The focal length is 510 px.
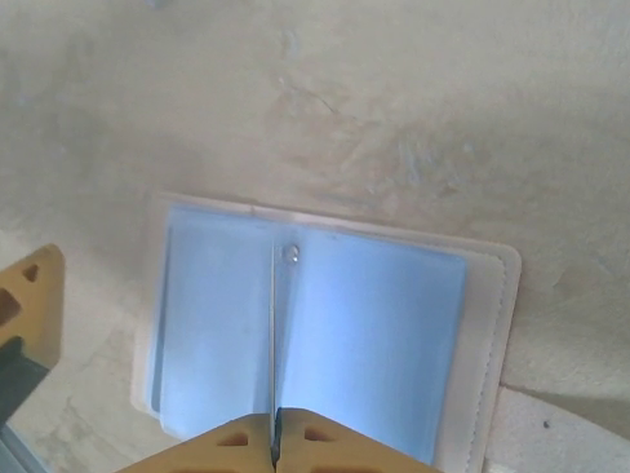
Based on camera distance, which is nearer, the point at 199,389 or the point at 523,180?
the point at 523,180

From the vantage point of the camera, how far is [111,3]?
10.45 inches

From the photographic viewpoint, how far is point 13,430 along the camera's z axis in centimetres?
32.3

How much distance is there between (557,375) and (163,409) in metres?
0.167

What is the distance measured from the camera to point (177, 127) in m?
0.234

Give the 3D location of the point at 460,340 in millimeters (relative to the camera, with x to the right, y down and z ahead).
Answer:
(43, 31, 155)

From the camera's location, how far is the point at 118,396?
257 millimetres

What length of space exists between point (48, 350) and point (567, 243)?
0.158m

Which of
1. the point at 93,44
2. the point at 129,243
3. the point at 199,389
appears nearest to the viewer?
the point at 199,389

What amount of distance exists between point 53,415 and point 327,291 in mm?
218

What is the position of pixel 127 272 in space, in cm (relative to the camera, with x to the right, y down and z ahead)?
(-9.6, 1.8, 25.4)

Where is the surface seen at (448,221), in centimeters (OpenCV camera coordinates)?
(4.1, -0.4, 16.2)

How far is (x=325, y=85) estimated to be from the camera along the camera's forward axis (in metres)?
0.188

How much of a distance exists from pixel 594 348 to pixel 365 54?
4.54 inches

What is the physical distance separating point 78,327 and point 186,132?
135 millimetres

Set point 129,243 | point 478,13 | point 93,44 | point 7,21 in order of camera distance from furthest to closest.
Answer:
point 7,21 > point 93,44 > point 129,243 > point 478,13

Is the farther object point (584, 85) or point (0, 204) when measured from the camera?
point (0, 204)

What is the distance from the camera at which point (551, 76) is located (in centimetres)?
14.7

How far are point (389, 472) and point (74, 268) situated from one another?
25.9 centimetres

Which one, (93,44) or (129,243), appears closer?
(129,243)

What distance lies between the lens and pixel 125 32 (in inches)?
10.14

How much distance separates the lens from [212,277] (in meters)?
0.214

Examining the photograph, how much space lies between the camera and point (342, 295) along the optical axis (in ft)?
0.582
